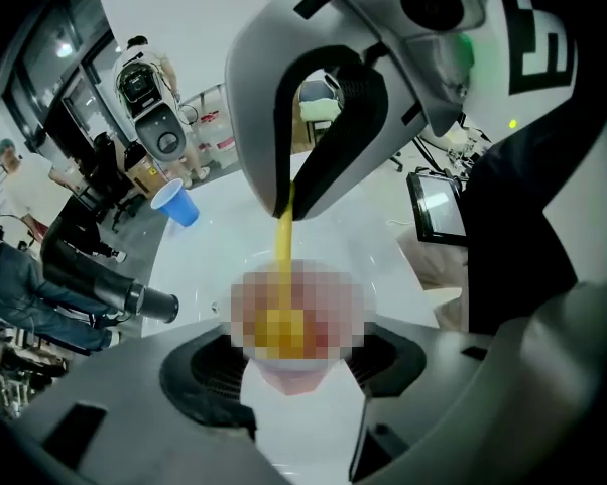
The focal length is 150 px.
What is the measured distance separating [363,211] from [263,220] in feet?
0.555

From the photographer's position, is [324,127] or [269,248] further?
[324,127]

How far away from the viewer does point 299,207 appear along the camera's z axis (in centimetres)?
9.5

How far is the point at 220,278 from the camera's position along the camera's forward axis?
0.206 meters

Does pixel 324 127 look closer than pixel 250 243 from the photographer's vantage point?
No

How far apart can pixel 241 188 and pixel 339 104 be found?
198.5 centimetres

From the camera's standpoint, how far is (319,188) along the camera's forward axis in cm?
8.3

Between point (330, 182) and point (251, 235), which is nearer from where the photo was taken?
point (330, 182)

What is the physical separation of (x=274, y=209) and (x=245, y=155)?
0.036 metres

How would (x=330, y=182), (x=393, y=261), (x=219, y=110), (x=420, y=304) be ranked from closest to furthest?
(x=330, y=182)
(x=420, y=304)
(x=393, y=261)
(x=219, y=110)

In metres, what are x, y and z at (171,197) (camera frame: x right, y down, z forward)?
(-0.226, -0.078, 0.205)

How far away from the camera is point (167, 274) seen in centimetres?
20.7

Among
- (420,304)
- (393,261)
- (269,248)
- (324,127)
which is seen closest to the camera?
(420,304)

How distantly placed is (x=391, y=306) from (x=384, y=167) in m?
1.883

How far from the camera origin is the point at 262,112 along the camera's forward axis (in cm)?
4.6

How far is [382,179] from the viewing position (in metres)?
1.453

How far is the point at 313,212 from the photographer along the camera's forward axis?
0.098 meters

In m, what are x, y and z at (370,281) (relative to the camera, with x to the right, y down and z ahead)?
(0.086, 0.050, 0.184)

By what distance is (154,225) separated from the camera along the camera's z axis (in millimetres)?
1139

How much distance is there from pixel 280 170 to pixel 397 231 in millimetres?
1341

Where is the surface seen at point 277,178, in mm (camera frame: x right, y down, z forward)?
(-12, -31, 71)

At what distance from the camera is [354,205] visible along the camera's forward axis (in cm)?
24.8

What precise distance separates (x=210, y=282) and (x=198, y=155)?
6.252ft
